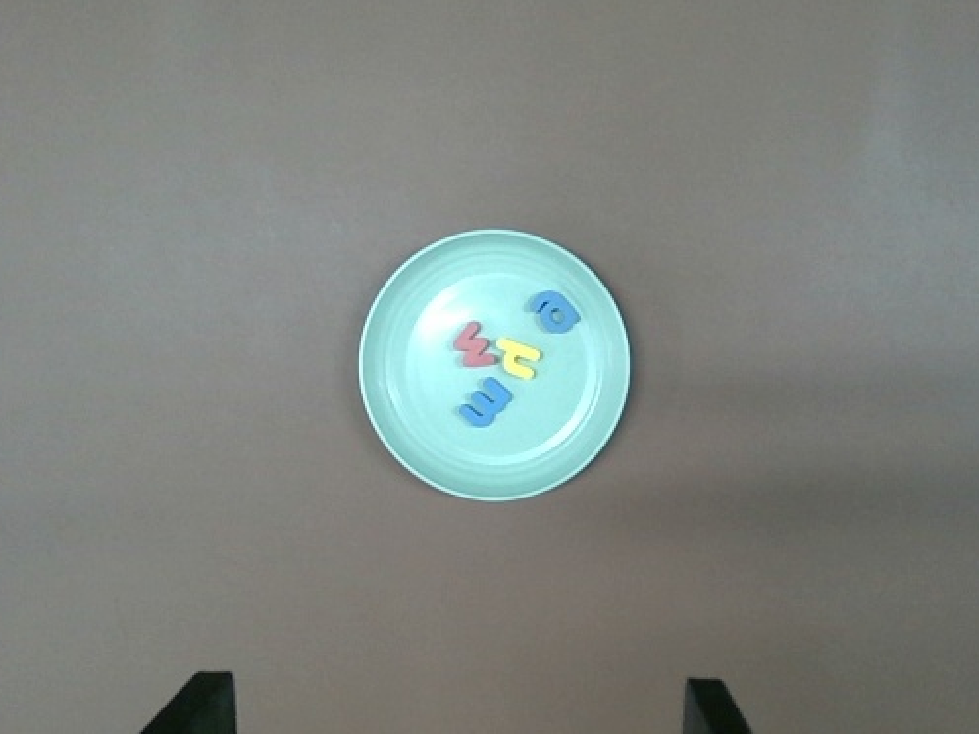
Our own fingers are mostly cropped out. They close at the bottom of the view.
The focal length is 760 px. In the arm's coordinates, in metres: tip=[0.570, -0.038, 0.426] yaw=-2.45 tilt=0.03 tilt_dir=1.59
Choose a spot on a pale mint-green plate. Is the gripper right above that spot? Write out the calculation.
Pale mint-green plate: at (524, 434)
Spot straight below the gripper: (509, 445)
Error right in the image ≈ 0.012 m
Error up in the image ≈ 0.010 m
Image right, in the arm's axes = (cos(yaw), sin(yaw)) = (cos(-2.45), sin(-2.45)) = (-0.770, -0.638)
Image up, in the arm's axes = (-sin(yaw), cos(yaw)) = (0.638, -0.770)
Move = error right * image right + error up * image up = 0.012 * (-0.770, -0.638) + 0.010 * (0.638, -0.770) = (-0.003, -0.015) m
Target = tip + move = (0.570, -0.038) + (-0.003, -0.015) = (0.567, -0.053) m
Length of the move = sqrt((-0.003)^2 + (-0.015)^2) = 0.015 m
Lined up (within 0.02 m)? 0.015 < 0.02, so yes
